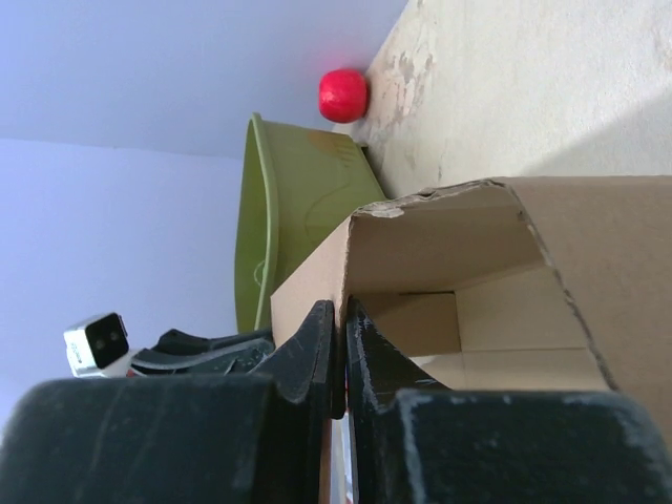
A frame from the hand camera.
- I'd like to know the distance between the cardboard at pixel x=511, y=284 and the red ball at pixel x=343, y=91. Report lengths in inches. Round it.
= 15
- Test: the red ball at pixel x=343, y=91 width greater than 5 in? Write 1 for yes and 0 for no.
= 0
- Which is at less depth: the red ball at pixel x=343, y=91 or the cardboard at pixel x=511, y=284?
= cardboard
